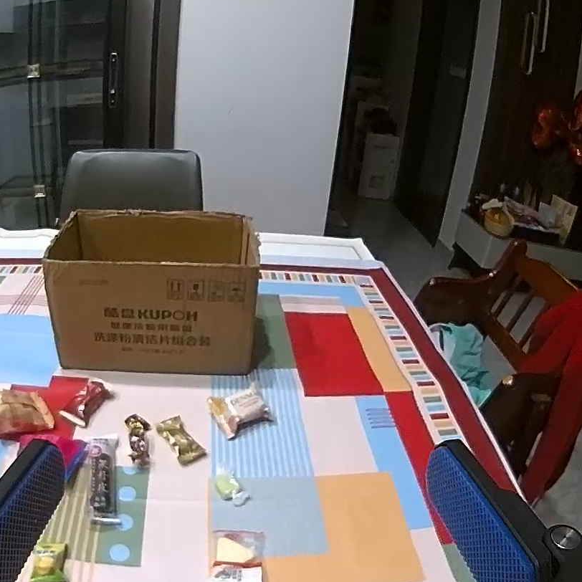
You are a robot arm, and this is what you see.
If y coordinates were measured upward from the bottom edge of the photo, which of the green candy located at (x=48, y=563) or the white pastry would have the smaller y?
The green candy.
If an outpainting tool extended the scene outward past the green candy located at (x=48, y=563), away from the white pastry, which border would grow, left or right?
Left.
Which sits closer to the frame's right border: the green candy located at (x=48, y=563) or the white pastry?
The white pastry.
